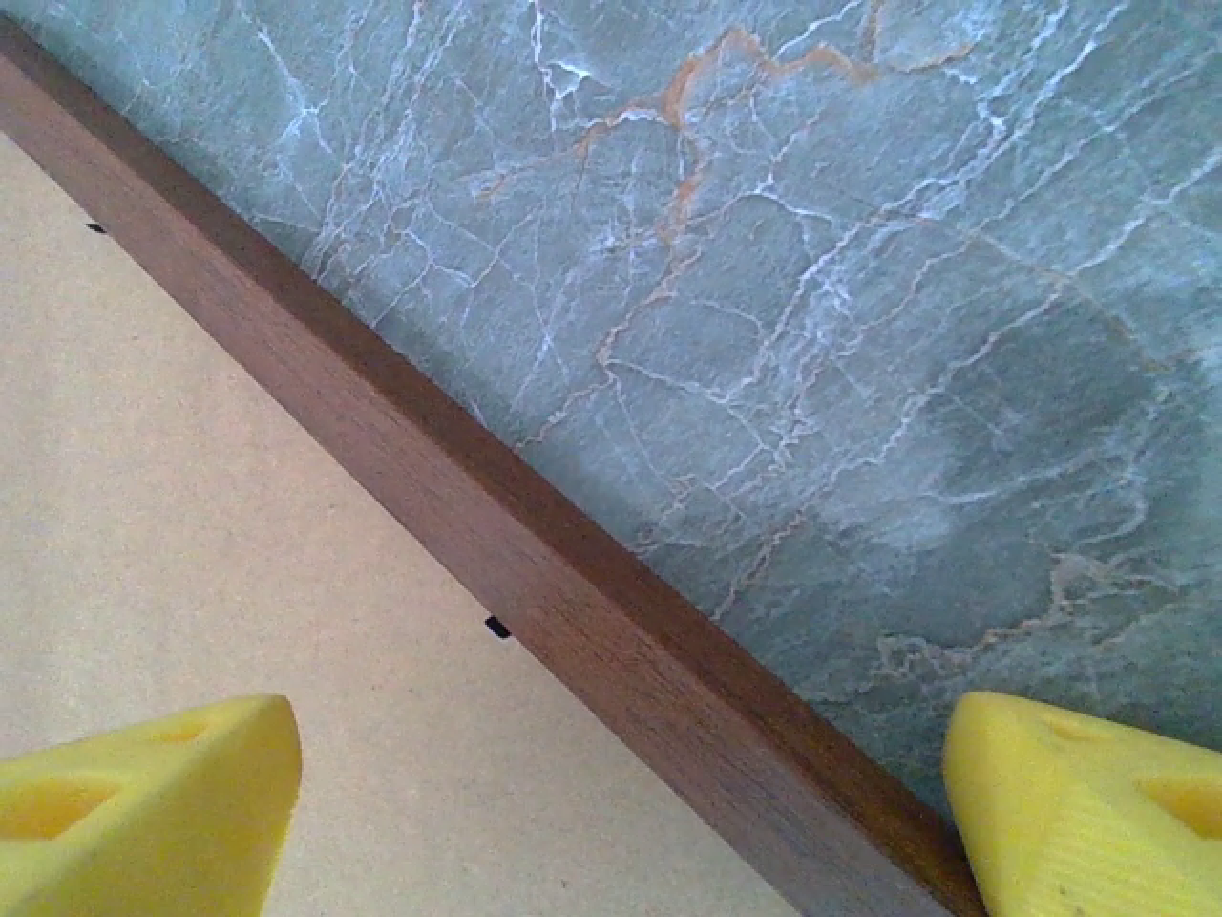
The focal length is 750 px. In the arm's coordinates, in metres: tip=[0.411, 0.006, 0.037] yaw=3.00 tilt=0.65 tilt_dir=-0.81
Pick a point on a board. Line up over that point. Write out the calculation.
Board: at (478, 516)
Where the gripper would land: (647, 713)
Error right in the image ~ -0.027 m
Error up in the image ~ 0.024 m
Image right, in the arm's axes = (cos(yaw), sin(yaw)) = (cos(3.00), sin(3.00)) = (-0.990, 0.141)
Image up, in the arm's axes = (-sin(yaw), cos(yaw)) = (-0.141, -0.990)
Move = error right * image right + error up * image up = -0.027 * (-0.990, 0.141) + 0.024 * (-0.141, -0.990) = (0.023, -0.028) m
Goal = tip + move = (0.411, 0.006) + (0.023, -0.028) = (0.434, -0.022) m
Length of the move = sqrt(0.023**2 + (-0.028)**2) = 0.036 m
Lined up already (within 0.02 m)? 0.036 >= 0.02, so no
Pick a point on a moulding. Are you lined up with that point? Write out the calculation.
Moulding: at (573, 593)
Where the gripper would land: (647, 713)
Error right in the image ~ -0.011 m
Error up in the image ~ 0.016 m
Image right, in the arm's axes = (cos(yaw), sin(yaw)) = (cos(3.00), sin(3.00)) = (-0.990, 0.141)
Image up, in the arm's axes = (-sin(yaw), cos(yaw)) = (-0.141, -0.990)
Move = error right * image right + error up * image up = -0.011 * (-0.990, 0.141) + 0.016 * (-0.141, -0.990) = (0.009, -0.017) m
Goal = tip + move = (0.411, 0.006) + (0.009, -0.017) = (0.420, -0.011) m
Length of the move = sqrt(0.009**2 + (-0.017)**2) = 0.019 m
Lined up (within 0.02 m)? 0.019 < 0.02, so yes
